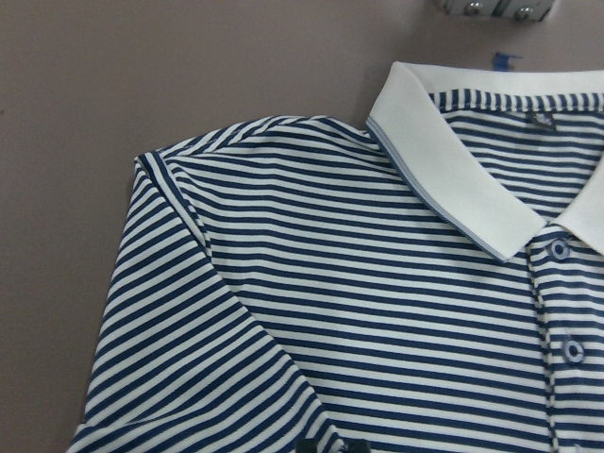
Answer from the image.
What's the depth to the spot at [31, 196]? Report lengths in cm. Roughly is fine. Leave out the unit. 22
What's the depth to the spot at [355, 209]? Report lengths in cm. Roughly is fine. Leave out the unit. 23
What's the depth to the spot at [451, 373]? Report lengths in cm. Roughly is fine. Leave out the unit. 20
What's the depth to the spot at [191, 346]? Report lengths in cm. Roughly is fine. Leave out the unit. 19
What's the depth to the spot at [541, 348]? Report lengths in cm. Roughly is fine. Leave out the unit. 20
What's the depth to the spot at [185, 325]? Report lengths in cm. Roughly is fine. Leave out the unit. 19
